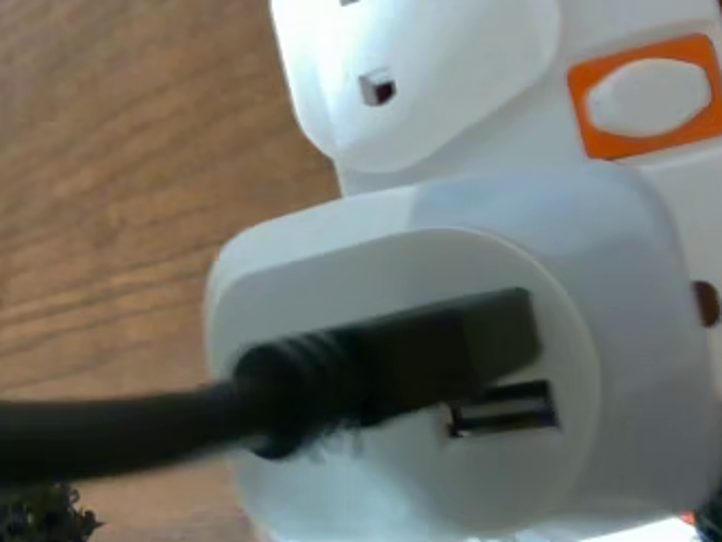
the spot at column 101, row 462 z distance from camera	1.6 in.
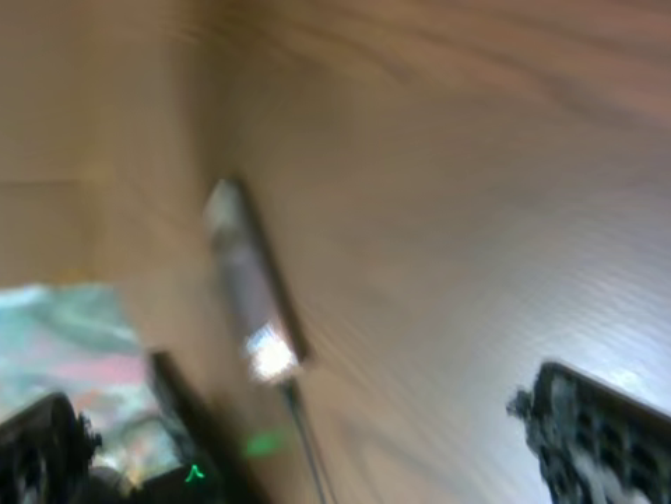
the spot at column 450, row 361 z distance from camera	9.1 in.
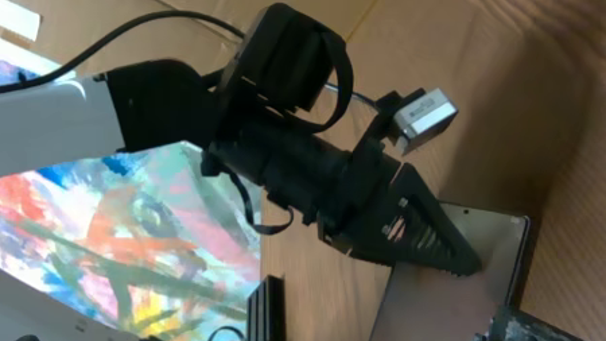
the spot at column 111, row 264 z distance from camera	43.7 in.
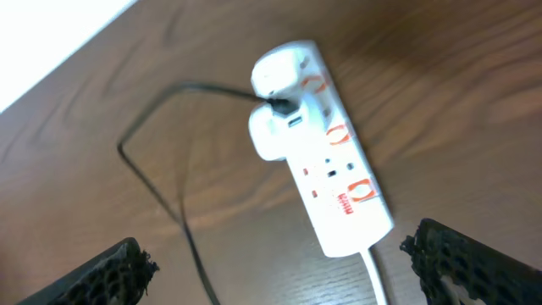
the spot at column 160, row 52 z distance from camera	15.0 in.
